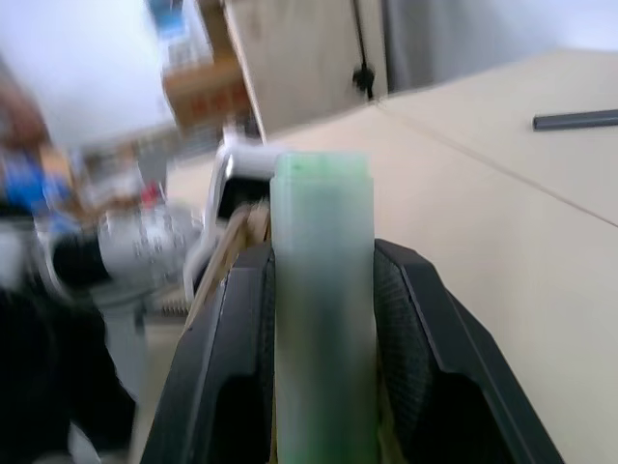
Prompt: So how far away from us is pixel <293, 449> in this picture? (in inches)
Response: ~3.7 inches

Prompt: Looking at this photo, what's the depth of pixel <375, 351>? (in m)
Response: ~0.092 metres

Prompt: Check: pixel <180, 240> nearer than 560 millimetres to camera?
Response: Yes

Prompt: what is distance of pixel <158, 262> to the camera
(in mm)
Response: ~305 millimetres

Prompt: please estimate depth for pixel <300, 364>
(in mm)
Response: ~90 millimetres

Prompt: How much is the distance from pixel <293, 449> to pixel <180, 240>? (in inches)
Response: ~9.1 inches

